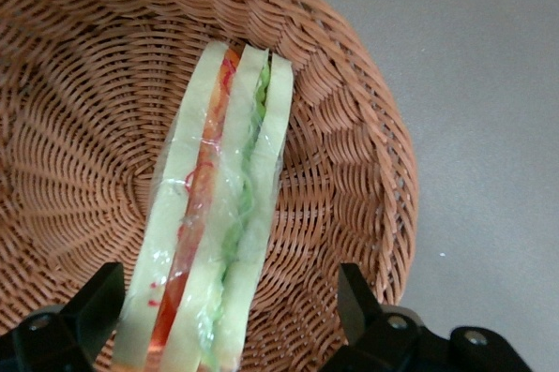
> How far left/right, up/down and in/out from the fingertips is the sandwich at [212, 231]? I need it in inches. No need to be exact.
Left: 0 inches; up: 1 inch; back: 1 inch
